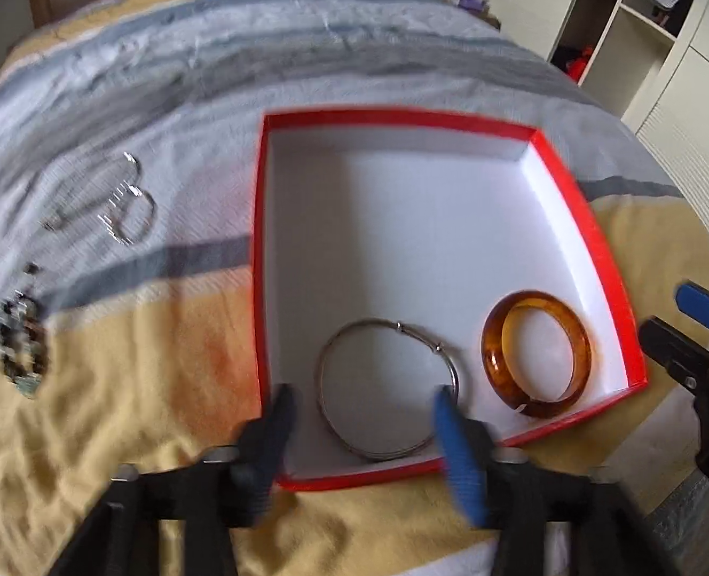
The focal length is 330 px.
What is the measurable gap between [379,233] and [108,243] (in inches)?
7.05

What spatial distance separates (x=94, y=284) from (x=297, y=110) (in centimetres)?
16.7

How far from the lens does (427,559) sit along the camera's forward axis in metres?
0.105

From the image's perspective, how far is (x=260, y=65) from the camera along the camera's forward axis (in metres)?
0.309

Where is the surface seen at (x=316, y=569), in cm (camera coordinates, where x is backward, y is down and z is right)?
(-10.6, 12.4, -1.8)

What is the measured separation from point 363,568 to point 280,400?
0.091 meters

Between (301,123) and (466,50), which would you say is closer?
(301,123)

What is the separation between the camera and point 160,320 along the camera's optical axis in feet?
0.489

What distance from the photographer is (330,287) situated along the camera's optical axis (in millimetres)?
174

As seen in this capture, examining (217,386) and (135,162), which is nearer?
(217,386)

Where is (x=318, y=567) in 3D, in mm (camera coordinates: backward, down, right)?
(-106, 123, -17)

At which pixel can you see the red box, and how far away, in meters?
[617,291], 0.156 meters

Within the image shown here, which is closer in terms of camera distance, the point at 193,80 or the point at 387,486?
the point at 387,486

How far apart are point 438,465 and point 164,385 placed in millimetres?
126

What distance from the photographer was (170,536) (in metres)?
0.099

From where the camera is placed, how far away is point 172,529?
101 mm

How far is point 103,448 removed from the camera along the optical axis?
11.2 centimetres

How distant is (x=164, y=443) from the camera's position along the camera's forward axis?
119 millimetres
